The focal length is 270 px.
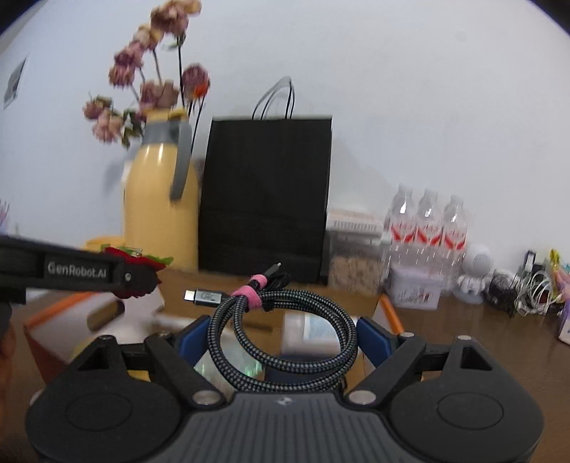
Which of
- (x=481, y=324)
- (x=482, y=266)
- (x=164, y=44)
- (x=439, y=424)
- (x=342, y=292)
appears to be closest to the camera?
(x=439, y=424)

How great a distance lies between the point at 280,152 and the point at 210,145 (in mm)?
154

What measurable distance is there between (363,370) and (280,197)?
33.8 cm

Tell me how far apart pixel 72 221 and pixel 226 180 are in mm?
748

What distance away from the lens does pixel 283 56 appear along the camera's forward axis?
1.668 feet

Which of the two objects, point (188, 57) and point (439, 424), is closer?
point (439, 424)

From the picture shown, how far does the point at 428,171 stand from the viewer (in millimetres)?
514

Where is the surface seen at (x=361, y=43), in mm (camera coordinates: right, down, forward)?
(181, -512, 463)

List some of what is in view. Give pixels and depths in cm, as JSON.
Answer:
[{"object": "pink strap", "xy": [253, 298], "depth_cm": 15.5}]

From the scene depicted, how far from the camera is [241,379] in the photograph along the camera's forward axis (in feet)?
0.323

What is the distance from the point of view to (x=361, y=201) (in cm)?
56.5

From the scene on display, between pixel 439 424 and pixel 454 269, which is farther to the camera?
pixel 454 269

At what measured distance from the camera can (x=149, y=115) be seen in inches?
14.78

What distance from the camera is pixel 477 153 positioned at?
18.59 inches

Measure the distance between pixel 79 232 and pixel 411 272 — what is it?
1061 mm

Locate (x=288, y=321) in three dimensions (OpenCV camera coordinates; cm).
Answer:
(0.3, 6.6, 26.9)

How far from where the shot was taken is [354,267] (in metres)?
0.469

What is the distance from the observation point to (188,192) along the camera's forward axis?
0.410 meters
